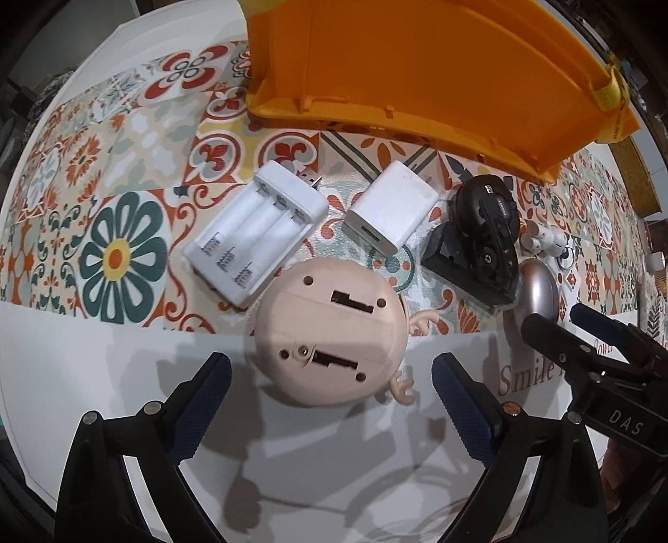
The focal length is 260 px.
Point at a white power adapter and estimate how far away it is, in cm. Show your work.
Location: (390, 213)
Edge pixels: (367, 188), (416, 229)
Size in pixels = sqrt((416 - 367)**2 + (229 - 188)**2) = 64 px
Real size ~ 3.4 cm
Depth = focal length * real size / size in pixels = 260 * 3.4 / 64 = 13.8 cm
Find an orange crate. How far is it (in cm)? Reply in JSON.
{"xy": [418, 71], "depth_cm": 10.7}
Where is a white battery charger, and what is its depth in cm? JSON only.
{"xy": [255, 234], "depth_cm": 13.6}
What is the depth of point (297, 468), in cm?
12.9
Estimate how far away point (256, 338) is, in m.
0.11
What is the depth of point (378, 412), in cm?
13.9
